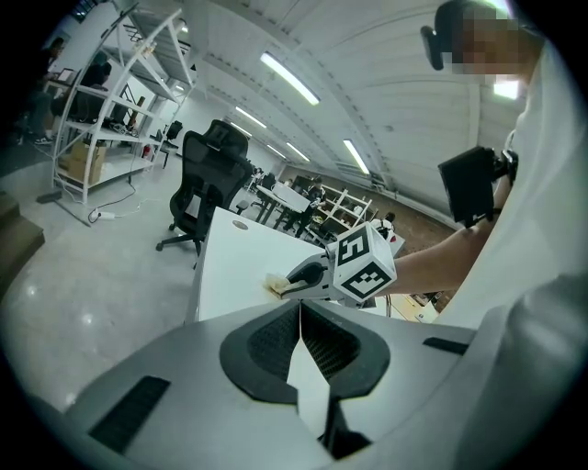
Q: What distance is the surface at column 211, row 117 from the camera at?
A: The surface at column 211, row 117 sits about 3.779 m away.
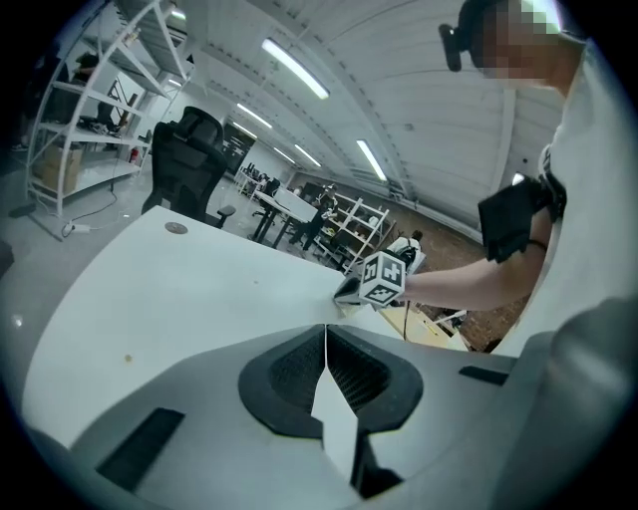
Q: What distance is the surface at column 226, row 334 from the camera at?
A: The surface at column 226, row 334 sits about 0.176 m away.
